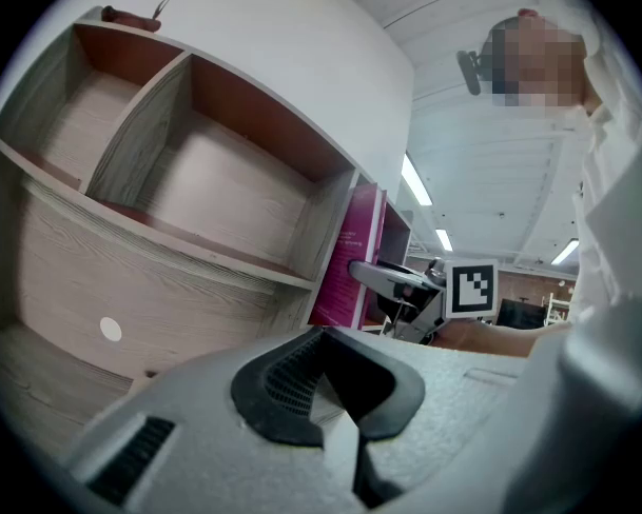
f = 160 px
Q1. Less than 49 centimetres between the lens and the spot at pixel (x=319, y=217)?
A1. yes

Q2. How far does the spot at pixel (x=315, y=249) lie from the point of view of this shot (centimetres)?
A2. 25.9 centimetres

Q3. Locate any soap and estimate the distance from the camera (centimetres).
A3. no soap in this image

